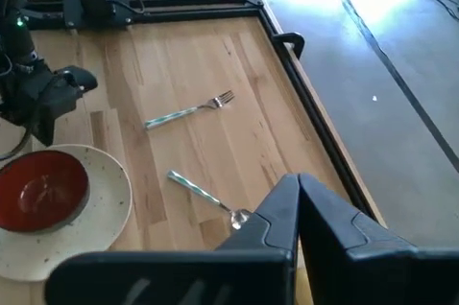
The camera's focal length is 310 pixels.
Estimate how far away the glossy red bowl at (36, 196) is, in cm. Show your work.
Physical size: about 11.1 cm
Edges: (36, 152), (36, 232)
Size in the image = 232 - 152 = 80 px
Distance = focal length * physical size / size in the image = 310 * 11.1 / 80 = 43.0 cm
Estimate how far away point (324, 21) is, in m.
2.310
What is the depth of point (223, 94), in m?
0.650
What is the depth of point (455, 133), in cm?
200.4
